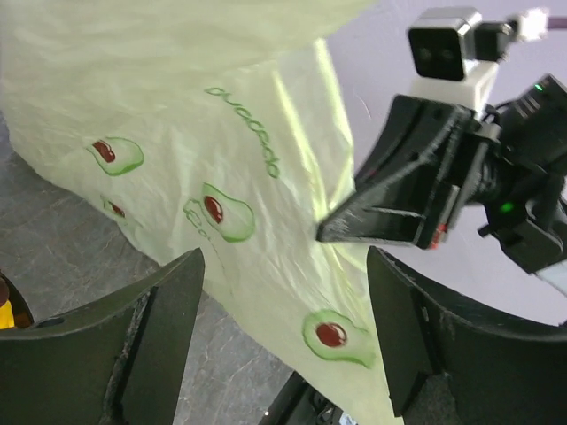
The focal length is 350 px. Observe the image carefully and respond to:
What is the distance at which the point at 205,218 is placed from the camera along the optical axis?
0.869 feet

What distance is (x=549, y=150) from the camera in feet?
0.852

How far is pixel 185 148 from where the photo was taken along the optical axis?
0.246 meters

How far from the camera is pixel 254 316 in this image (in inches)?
11.34

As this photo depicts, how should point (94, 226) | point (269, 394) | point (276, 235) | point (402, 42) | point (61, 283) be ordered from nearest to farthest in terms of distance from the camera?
point (276, 235) → point (61, 283) → point (94, 226) → point (269, 394) → point (402, 42)

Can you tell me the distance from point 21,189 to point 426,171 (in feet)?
1.253

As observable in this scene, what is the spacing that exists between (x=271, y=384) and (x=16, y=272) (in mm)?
349

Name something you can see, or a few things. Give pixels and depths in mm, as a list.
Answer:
- bag (221, 168): 238 mm

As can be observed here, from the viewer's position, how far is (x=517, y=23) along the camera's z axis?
0.714 ft

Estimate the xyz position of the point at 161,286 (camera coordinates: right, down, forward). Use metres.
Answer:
(-0.037, 0.021, 0.100)

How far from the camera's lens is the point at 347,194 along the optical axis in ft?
0.733

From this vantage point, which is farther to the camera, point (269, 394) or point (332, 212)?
point (269, 394)

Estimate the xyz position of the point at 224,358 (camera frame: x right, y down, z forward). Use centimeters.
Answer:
(-8.4, 19.1, 45.7)

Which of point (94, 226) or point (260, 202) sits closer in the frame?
point (260, 202)

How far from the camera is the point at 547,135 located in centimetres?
25.4

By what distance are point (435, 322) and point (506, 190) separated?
273 mm

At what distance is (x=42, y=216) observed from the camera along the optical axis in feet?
1.162

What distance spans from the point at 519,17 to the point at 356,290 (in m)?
0.204
